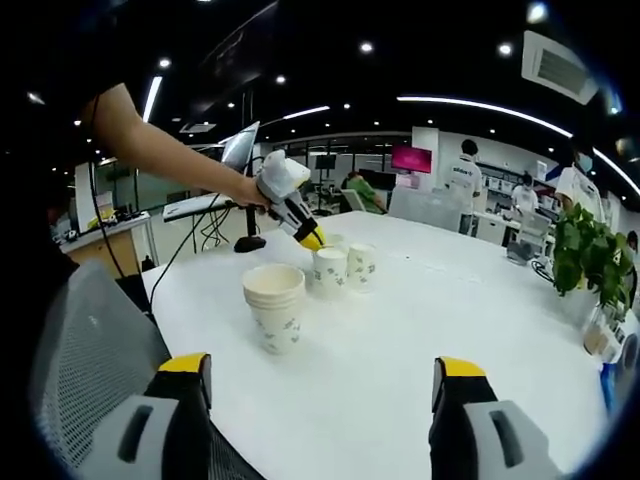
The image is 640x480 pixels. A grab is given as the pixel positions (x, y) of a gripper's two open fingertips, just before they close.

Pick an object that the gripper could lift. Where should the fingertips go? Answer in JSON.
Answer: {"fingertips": [[238, 300], [310, 294]]}

